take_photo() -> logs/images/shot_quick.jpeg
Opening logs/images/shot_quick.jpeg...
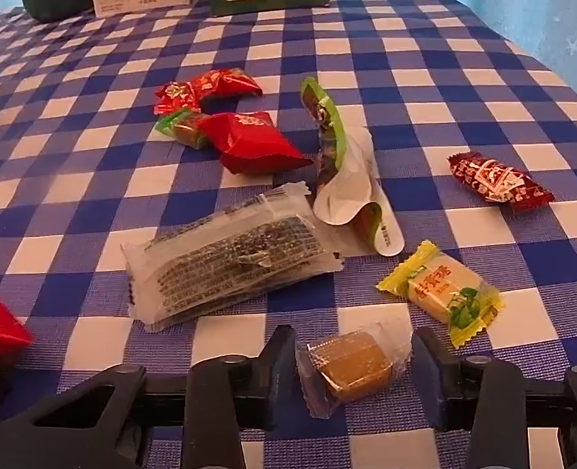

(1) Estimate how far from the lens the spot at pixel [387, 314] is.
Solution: 18.2 centimeters.
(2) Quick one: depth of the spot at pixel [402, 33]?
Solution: 38.9 centimeters.
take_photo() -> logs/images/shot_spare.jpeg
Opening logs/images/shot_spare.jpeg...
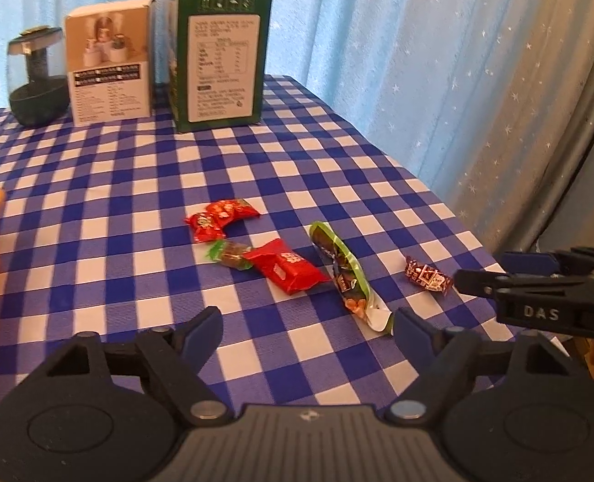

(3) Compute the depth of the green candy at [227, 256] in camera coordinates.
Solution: 28.3 centimeters.
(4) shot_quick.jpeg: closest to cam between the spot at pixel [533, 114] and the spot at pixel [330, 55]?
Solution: The spot at pixel [533, 114].
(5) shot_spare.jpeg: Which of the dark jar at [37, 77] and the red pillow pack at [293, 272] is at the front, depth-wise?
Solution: The red pillow pack.
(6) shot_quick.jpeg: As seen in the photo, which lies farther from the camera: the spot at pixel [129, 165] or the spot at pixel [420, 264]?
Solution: The spot at pixel [129, 165].
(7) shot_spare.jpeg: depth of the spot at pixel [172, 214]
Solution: 32.6 centimeters.
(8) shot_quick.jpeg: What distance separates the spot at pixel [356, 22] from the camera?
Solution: 41.7 centimeters.
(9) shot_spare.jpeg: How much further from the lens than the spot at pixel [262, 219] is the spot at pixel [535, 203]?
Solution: 65.5 centimeters.
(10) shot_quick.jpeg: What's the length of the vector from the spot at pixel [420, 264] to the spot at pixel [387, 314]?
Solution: 2.5 centimeters.
